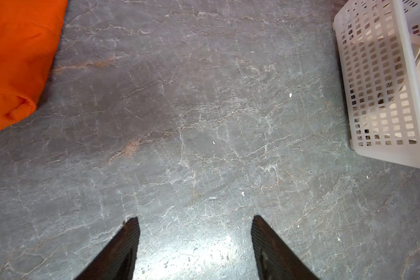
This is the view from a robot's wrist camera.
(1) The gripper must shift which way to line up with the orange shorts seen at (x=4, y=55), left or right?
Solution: The orange shorts seen at (x=4, y=55)? left.
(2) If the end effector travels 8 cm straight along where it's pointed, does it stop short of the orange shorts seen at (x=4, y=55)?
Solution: Yes.
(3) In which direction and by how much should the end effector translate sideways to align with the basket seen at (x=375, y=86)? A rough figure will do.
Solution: 30 cm to the right, more or less.
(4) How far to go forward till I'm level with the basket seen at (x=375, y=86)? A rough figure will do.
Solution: 21 cm in the pointing direction.
